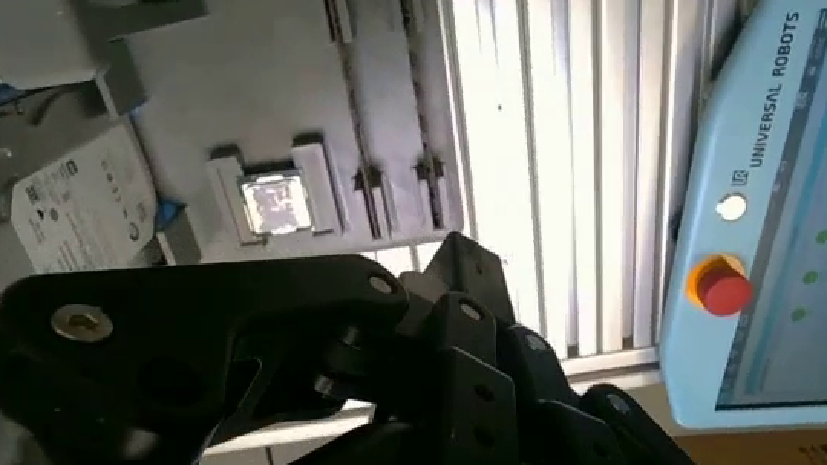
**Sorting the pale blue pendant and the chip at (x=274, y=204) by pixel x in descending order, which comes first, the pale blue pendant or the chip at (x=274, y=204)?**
the pale blue pendant

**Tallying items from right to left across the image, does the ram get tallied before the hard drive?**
yes

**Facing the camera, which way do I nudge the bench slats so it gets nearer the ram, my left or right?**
right

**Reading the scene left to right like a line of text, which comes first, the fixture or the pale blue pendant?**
the fixture

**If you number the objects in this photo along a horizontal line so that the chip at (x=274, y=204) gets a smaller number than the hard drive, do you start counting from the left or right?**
right

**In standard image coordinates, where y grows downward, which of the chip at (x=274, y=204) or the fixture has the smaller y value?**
the fixture

